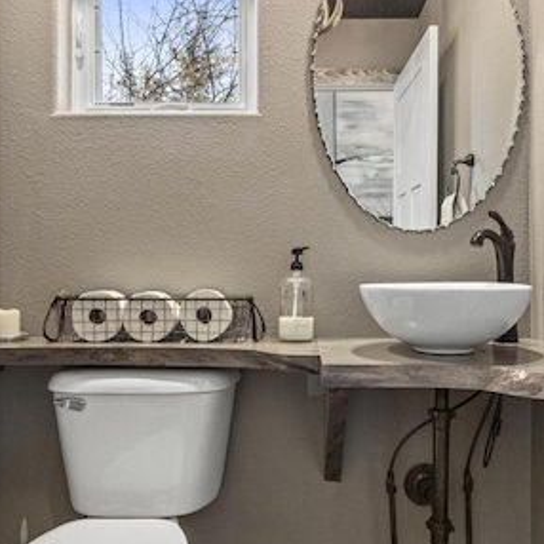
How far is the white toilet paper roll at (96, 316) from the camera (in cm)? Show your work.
Edges: (71, 316), (124, 316)
Actual size ≈ 14.9 cm
Size in pixels = 124 - 71 = 53 px
Focal length ≈ 620 px
Depth = focal length × actual size / size in pixels = 620 × 14.9 / 53 = 174.3 cm
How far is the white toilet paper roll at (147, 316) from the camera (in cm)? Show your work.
Edges: (122, 316), (179, 316)
Actual size ≈ 16.0 cm
Size in pixels = 179 - 122 = 57 px
Depth = focal length × actual size / size in pixels = 620 × 16.0 / 57 = 174.0 cm
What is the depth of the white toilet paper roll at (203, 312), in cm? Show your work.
Edges: (206, 288), (206, 342)
Actual size ≈ 15.2 cm
Size in pixels = 342 - 288 = 54 px
Depth = focal length × actual size / size in pixels = 620 × 15.2 / 54 = 174.5 cm
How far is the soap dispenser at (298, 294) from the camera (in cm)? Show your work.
Edges: (296, 246), (295, 342)
Actual size ≈ 27.1 cm
Size in pixels = √((296 - 295)² + (342 - 246)²) = 96 px
Depth = focal length × actual size / size in pixels = 620 × 27.1 / 96 = 175.0 cm
